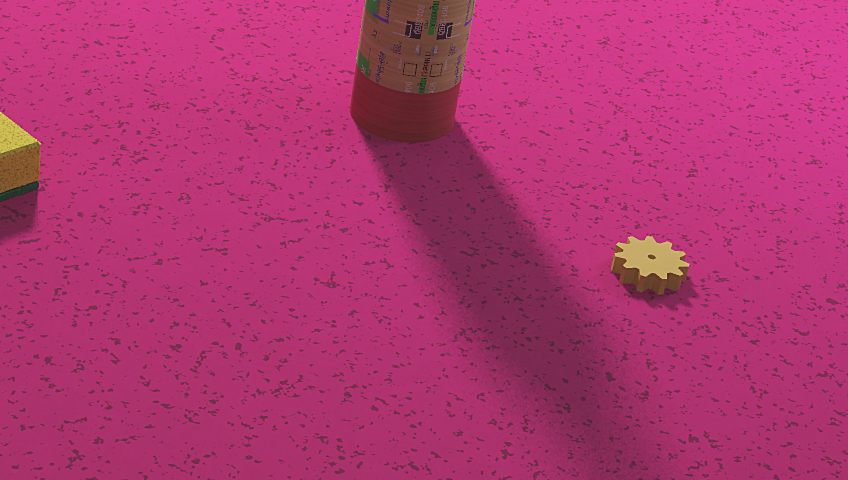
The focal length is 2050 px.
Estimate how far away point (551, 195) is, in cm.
141.5
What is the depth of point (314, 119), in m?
1.46
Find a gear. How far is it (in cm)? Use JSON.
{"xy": [649, 265], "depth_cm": 133.5}
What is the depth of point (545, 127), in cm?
149.3
